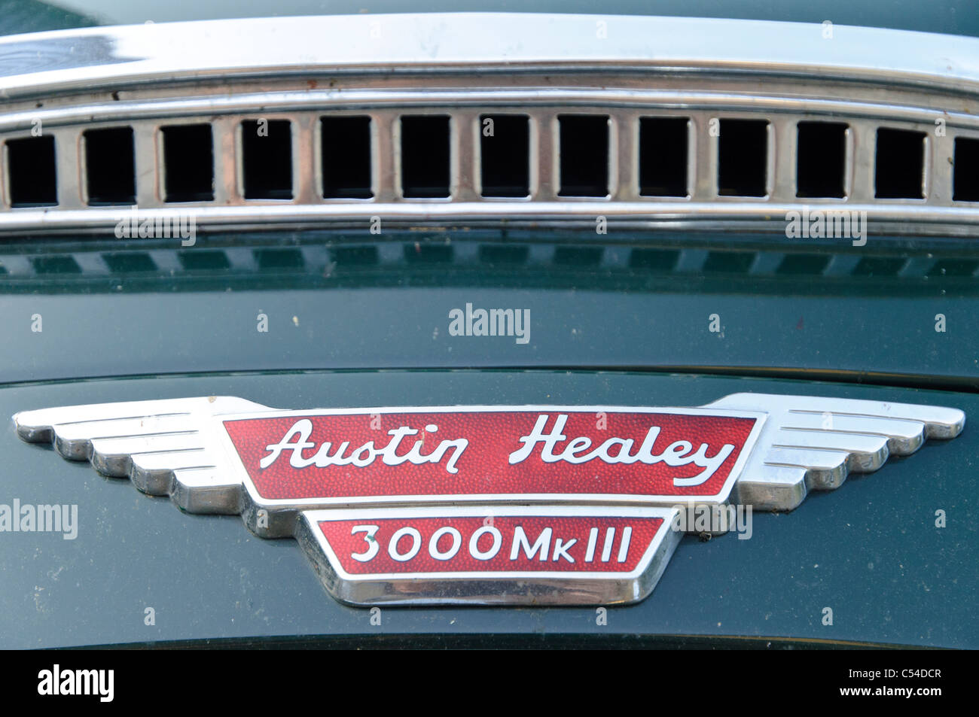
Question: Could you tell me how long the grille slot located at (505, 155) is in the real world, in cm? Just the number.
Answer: 2

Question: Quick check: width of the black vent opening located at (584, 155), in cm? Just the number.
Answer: 1

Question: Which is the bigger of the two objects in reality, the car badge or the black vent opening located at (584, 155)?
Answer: car badge

